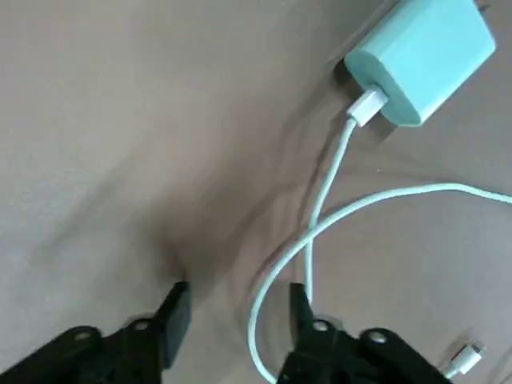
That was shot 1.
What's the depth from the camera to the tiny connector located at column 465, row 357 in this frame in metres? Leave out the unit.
0.207
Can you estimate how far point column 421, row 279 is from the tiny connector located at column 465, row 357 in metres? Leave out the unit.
0.075
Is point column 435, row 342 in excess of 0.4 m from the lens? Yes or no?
no
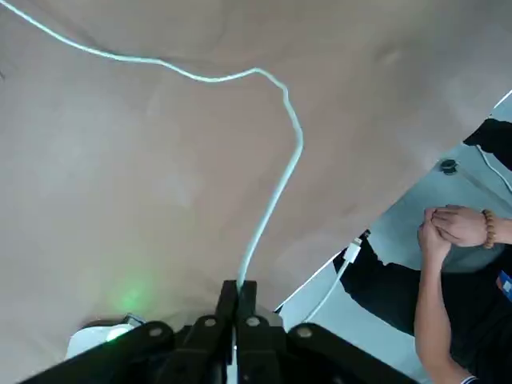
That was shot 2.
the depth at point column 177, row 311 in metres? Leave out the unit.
0.556
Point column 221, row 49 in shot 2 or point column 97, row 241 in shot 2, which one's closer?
point column 221, row 49 in shot 2
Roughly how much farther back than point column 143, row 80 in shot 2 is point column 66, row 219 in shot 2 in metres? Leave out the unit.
0.094
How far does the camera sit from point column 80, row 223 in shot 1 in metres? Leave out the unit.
0.141
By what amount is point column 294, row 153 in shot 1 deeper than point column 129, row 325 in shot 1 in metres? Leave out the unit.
0.044
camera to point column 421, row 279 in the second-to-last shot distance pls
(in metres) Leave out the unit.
0.185
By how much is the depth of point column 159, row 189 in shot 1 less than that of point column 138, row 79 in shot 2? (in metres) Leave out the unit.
0.226
